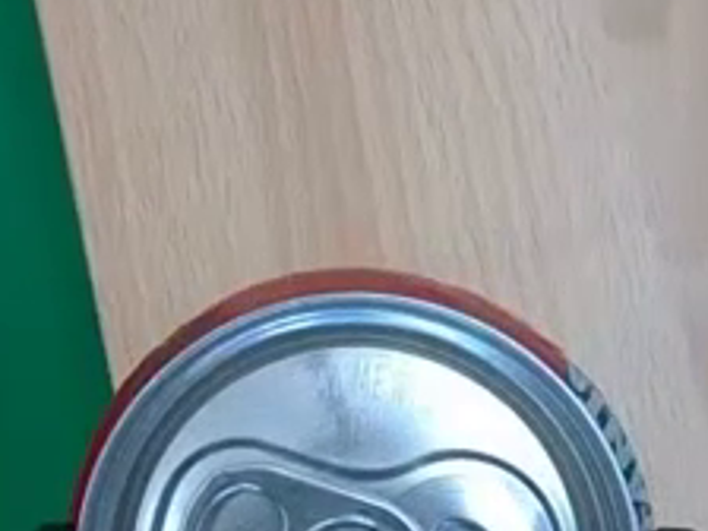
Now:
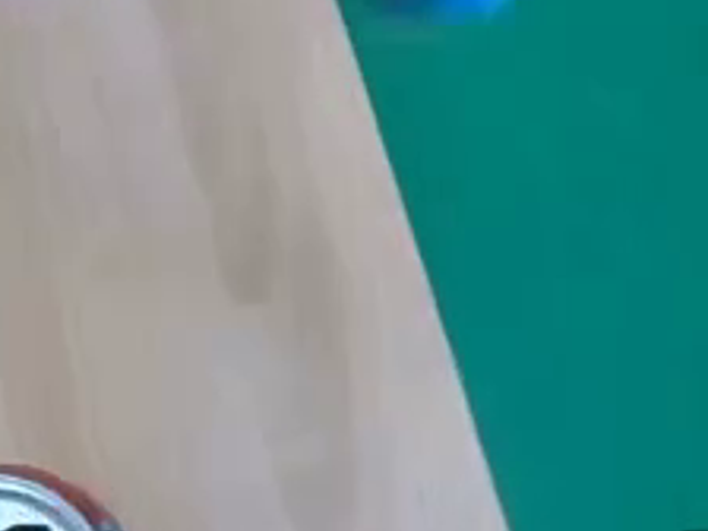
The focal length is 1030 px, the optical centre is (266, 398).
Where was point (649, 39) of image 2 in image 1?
out of view
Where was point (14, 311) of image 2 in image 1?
[318, 60]
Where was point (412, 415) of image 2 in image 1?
out of view
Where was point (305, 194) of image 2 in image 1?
out of view
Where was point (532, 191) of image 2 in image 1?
out of view
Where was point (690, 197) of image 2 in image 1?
out of view
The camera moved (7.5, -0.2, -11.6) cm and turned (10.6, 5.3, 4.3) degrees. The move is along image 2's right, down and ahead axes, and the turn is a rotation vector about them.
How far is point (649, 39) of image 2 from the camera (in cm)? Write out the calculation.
Same point in image 1: out of view, so can't triangulate
Estimated depth ~ 46.1 cm
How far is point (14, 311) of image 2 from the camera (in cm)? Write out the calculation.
Same point in image 1: (318, 60)
Lens distortion: small
Corrected for the turn = (318, 60) rotated by (-10.6, -5.3, -4.3) degrees = (205, 262)
Disparity in x = 205 - 14 = 191 px
Pixels from centre = 205 - 266 = -61 px
Depth = (focal length * move right - pixels from centre * move ahead) / disparity = (1030 * 7.5 - (-61) * (-11.6)) / 191 = (7725 - 707.6) / 191 = 7017.4 / 191 = 36.7 cm
